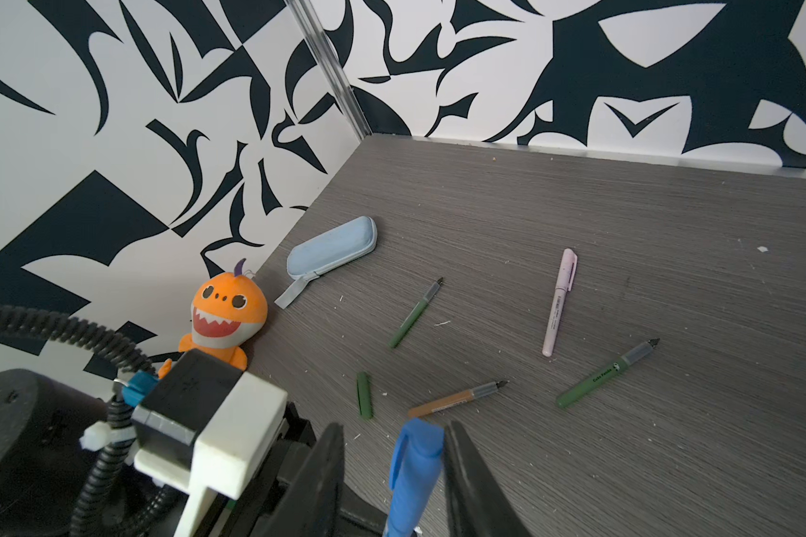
The forward distance from the fingertips along the approach axis to the uncapped orange-brown pen at pixel (459, 398) is 203 mm.
Seen from the wrist camera, the uncapped orange-brown pen at pixel (459, 398) is offset from the fingertips by 68 mm to the right.
Measured along the approach axis, the fingertips are short of the capped pink pen at pixel (558, 303) by 262 mm.
